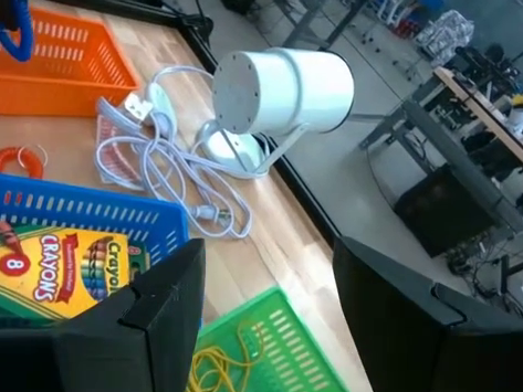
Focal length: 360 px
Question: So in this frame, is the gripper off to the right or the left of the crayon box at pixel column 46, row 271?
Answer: right

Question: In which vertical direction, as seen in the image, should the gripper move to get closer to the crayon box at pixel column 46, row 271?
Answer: down

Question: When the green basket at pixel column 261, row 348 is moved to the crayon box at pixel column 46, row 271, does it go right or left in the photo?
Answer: left

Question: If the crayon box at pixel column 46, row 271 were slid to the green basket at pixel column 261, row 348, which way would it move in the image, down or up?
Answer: down

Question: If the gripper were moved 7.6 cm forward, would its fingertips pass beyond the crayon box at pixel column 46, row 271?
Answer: no

